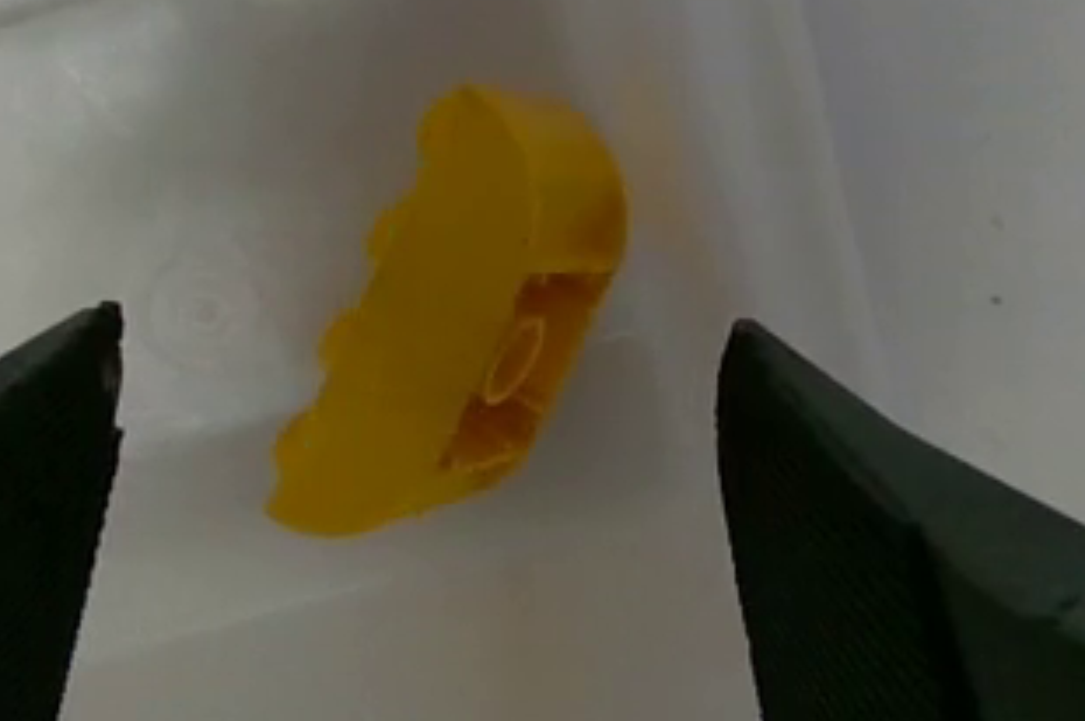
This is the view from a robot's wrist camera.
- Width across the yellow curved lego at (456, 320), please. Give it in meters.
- 0.030 meters
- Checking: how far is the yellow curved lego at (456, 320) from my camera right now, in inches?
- 6.7 inches
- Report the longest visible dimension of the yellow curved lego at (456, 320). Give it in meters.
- 0.060 meters
